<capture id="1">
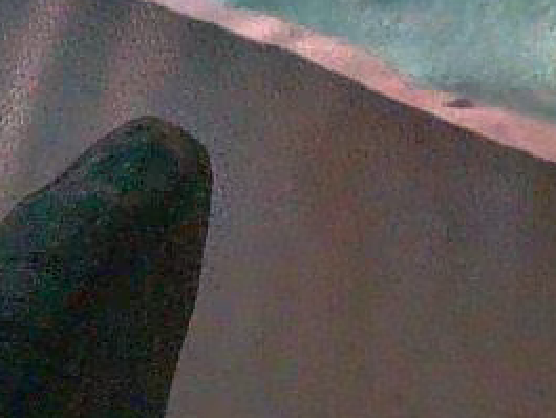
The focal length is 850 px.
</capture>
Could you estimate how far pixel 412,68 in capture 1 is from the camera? 0.093 m
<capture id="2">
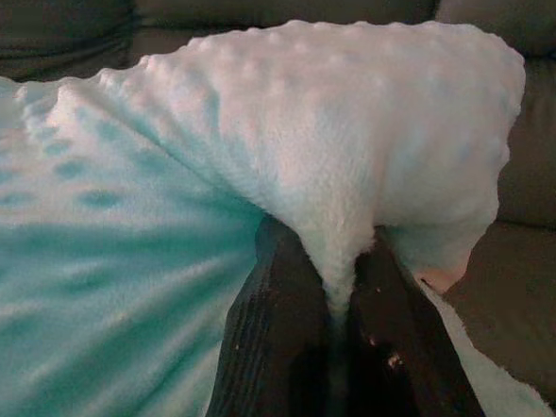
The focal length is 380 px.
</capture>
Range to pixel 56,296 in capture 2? 0.089 m
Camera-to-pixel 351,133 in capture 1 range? 0.153 m
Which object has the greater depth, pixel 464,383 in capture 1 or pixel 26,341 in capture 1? Pixel 464,383 in capture 1
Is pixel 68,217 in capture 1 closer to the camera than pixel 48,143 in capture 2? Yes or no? Yes
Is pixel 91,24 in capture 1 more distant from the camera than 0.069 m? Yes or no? Yes
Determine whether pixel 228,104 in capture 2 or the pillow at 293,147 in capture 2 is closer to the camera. The pillow at 293,147 in capture 2
